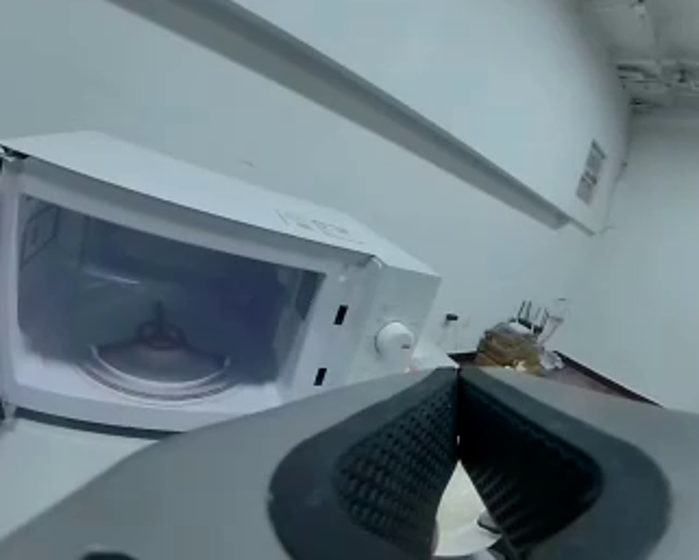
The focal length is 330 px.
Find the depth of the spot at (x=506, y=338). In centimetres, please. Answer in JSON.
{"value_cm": 235.9}
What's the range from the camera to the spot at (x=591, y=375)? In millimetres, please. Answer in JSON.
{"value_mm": 2699}
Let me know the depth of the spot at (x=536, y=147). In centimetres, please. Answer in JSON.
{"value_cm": 180.3}
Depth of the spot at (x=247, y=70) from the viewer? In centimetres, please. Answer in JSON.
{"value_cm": 113.3}
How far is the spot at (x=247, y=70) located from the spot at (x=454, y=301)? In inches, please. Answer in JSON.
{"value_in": 72.0}
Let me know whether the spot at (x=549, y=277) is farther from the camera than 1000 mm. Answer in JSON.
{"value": true}
